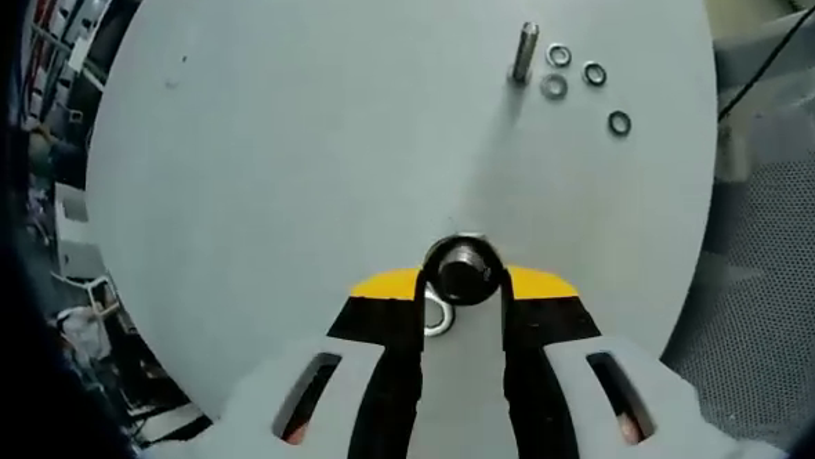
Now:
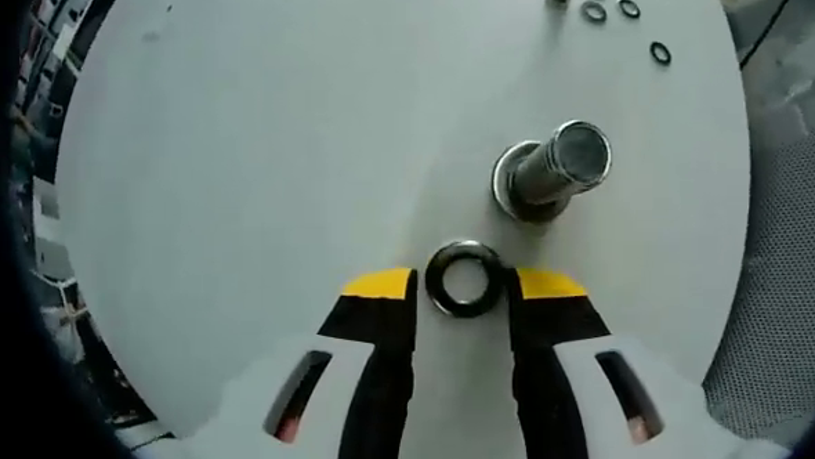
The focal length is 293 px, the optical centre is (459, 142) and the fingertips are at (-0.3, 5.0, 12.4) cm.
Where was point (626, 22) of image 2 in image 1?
[588, 92]
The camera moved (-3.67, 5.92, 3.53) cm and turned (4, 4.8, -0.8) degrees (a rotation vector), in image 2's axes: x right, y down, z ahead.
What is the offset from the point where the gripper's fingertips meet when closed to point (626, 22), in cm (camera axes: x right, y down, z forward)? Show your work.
In image 1: (588, 92)
Lens distortion: too large to triangulate
Depth ≈ 16.2 cm
Right of the camera ≈ 11.2 cm
Down from the camera ≈ -8.0 cm
Offset = (right, down, depth) - fingertips = (11.2, -8.0, 16.2) - (-0.3, 5.0, 12.4) = (11.5, -13.0, 3.8) cm
Would the fingertips close on that exact spot? no
